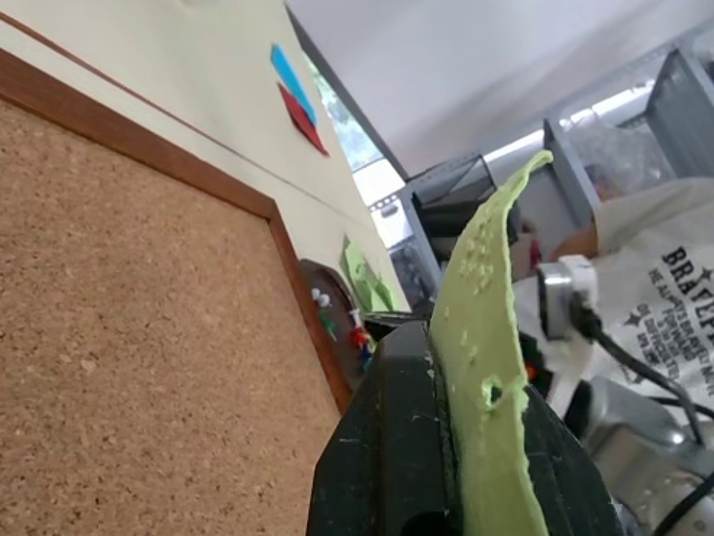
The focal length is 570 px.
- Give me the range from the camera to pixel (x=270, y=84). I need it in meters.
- The camera is 0.526 m from pixel (x=270, y=84).
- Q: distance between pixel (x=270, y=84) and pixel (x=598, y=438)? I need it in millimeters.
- Estimated: 400 mm.
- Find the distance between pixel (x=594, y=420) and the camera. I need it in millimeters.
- Looks like 313 mm.
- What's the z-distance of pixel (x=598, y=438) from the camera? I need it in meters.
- It's roughly 0.310 m from the lens.
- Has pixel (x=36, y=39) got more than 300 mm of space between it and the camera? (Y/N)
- N
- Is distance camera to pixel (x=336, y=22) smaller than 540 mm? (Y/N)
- N
